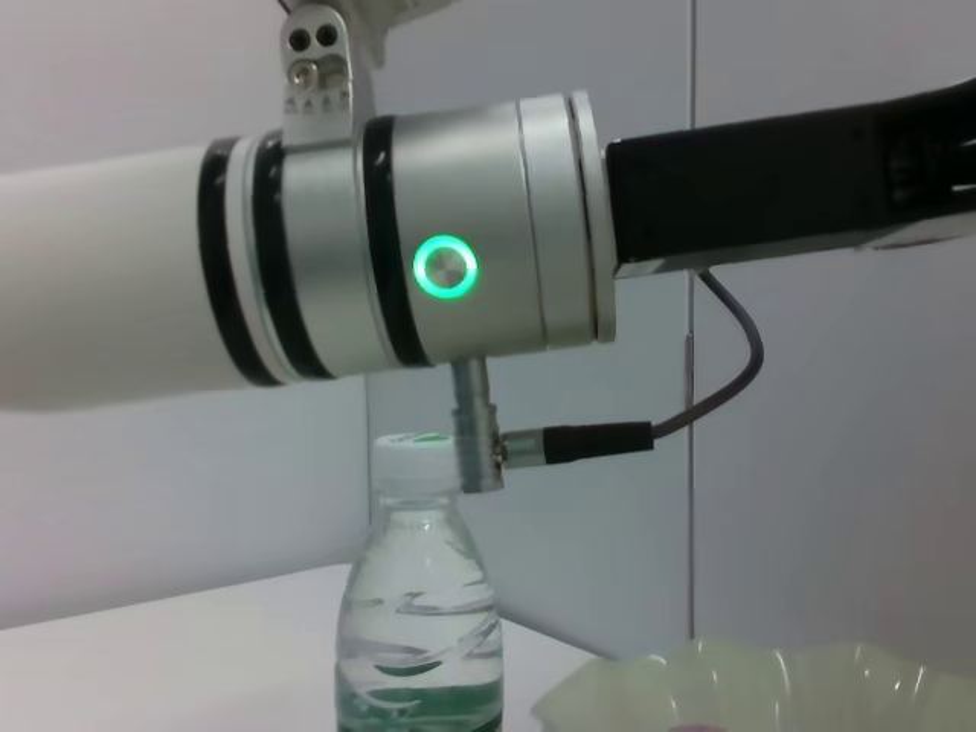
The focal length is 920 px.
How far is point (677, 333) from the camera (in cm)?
54.3
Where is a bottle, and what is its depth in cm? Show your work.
Position in the image: (418, 654)
Edges: (348, 583), (487, 583)
Size in the image = 487 - 348 = 139 px
True size ≈ 4.8 cm
Distance = focal length · true size / size in the image = 920 · 4.8 / 139 = 31.8 cm
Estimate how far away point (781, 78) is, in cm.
48.0
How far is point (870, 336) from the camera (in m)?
0.450
